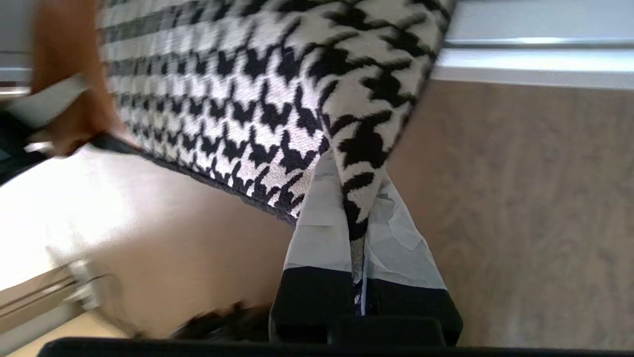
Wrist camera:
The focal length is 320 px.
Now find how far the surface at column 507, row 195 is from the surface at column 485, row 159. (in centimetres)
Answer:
5.0 cm
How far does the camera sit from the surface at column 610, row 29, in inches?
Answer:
9.4 in
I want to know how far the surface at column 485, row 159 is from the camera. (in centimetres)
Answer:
37.6 cm
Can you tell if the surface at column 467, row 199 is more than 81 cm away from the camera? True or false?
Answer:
false
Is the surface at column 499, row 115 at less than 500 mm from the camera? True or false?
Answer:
true
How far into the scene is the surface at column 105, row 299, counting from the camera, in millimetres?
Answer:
1238 mm
